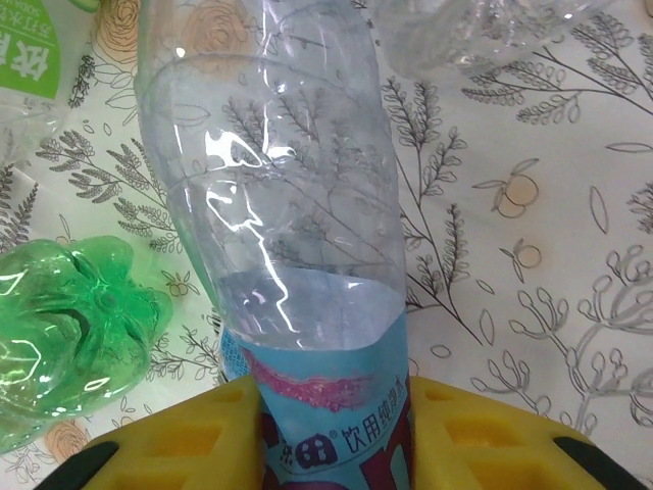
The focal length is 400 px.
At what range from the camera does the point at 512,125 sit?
0.391 feet

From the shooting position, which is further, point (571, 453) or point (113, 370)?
point (113, 370)

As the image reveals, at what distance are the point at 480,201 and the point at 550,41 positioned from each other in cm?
5.0

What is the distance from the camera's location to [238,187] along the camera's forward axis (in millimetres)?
147

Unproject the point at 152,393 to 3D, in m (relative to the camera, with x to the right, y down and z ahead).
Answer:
(-0.077, 0.065, 0.173)

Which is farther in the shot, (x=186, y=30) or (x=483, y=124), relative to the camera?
(x=186, y=30)

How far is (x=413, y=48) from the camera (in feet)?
0.412

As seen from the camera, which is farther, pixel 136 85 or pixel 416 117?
pixel 136 85

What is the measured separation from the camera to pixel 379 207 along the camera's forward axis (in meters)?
0.134

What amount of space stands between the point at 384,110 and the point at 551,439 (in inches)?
4.04

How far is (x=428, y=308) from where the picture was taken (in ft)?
0.436

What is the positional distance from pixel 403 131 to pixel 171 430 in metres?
0.105

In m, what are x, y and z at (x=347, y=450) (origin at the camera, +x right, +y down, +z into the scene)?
(0.003, 0.035, 0.067)

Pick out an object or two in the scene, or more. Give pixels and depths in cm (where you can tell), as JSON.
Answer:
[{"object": "green bottle", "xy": [70, 327], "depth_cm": 12.0}, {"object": "blue-labelled clear bottle", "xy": [281, 203]}]

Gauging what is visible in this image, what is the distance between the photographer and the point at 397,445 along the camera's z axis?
0.236 ft

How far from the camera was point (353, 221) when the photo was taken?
0.136 m

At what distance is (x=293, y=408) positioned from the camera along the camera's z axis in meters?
0.068

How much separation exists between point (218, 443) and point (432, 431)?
35 millimetres
